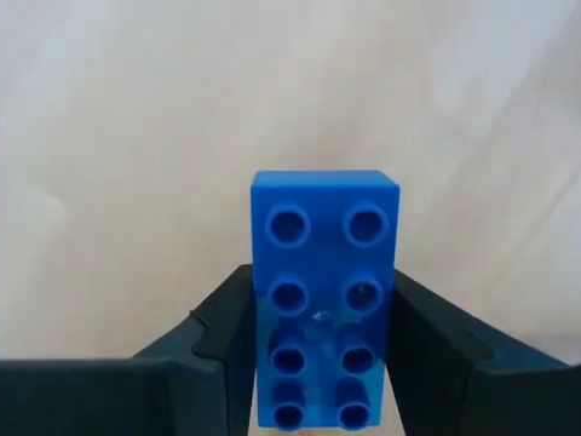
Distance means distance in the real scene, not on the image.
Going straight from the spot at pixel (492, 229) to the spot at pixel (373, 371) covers 11.8 cm.
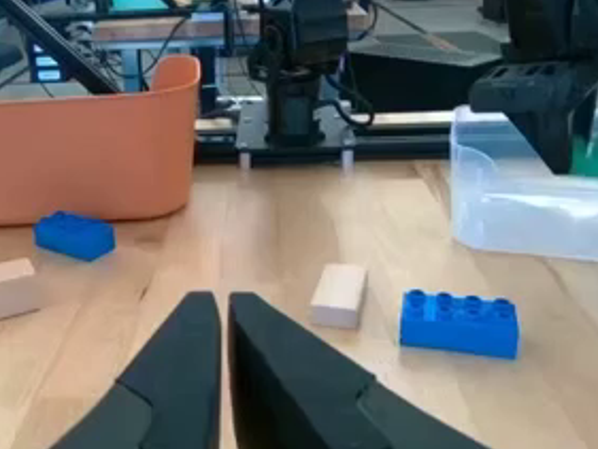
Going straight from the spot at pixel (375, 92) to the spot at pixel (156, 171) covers 220.8 cm.
